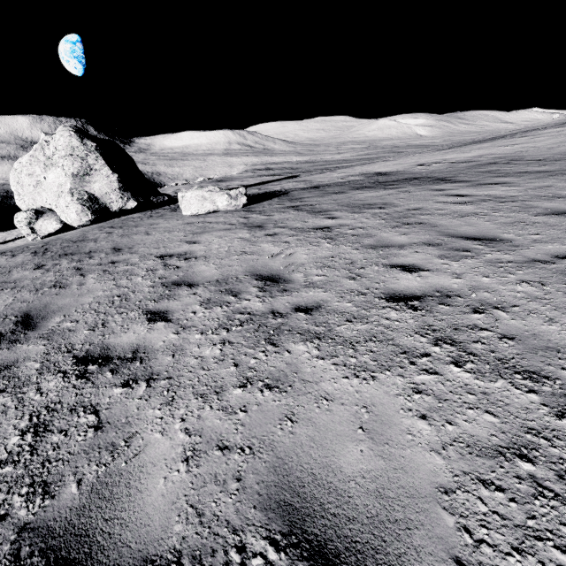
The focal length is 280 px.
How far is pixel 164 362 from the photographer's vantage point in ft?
10.9

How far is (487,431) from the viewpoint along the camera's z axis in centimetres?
210

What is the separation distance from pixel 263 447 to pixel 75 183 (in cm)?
1924

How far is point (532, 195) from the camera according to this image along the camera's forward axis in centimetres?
776

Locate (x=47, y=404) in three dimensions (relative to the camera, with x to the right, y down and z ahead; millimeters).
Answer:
(-2451, 1265, 2943)

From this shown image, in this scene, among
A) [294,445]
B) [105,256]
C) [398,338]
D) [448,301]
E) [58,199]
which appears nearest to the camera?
[294,445]

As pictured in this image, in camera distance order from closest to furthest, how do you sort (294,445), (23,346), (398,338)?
(294,445), (398,338), (23,346)

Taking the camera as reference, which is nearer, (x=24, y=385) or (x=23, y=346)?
(x=24, y=385)

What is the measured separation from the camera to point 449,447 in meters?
2.03

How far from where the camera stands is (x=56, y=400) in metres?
2.99

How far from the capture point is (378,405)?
242 cm

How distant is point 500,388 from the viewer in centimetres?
241

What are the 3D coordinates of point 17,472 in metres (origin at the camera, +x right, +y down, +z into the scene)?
(-2.15, 1.54, 2.29)

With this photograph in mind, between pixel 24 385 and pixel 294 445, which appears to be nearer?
pixel 294 445

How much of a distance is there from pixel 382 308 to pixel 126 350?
3.39 metres

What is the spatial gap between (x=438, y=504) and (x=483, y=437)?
649 millimetres

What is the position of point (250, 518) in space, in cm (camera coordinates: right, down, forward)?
(-20, 150, 180)

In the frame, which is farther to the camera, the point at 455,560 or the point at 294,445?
the point at 294,445

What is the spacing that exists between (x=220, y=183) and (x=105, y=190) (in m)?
28.5

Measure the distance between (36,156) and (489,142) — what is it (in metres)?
30.0

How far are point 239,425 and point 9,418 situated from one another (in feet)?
7.89

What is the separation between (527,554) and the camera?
4.89 feet

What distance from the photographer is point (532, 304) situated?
3.39m
